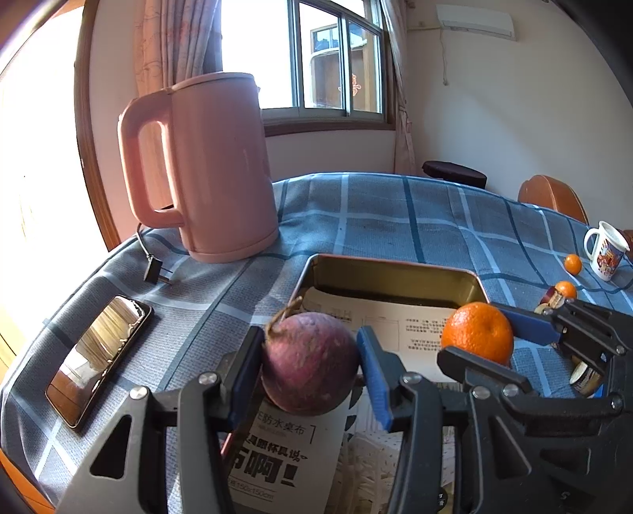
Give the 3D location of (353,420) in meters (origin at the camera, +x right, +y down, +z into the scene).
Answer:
(0.028, 0.093, 0.127)

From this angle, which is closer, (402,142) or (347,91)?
(347,91)

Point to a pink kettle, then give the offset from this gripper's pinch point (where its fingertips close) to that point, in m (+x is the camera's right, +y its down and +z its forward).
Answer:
(206,166), offset (-0.113, -0.149, 0.102)

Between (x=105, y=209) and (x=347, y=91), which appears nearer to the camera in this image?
(x=105, y=209)

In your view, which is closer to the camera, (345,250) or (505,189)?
(345,250)

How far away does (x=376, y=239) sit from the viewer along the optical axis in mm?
310

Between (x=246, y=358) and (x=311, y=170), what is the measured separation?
1.433 m

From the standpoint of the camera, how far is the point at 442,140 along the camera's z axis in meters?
1.907

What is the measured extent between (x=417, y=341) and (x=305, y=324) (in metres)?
0.120

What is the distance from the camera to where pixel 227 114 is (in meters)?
0.212

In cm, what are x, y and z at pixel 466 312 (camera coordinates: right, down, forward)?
(8.5, 2.3, 11.0)

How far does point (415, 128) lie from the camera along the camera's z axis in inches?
79.23

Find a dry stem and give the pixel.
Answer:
(276, 318)

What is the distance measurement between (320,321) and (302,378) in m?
0.027

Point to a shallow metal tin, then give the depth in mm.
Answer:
[396, 265], 192 mm

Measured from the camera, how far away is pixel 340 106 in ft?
4.867

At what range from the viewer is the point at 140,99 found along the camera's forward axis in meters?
0.156

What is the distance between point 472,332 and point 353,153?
1.781 m

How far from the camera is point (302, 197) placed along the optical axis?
14.80 inches

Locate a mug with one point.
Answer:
[605,249]

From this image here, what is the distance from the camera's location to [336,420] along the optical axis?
12.8 centimetres

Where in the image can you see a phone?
[99,352]
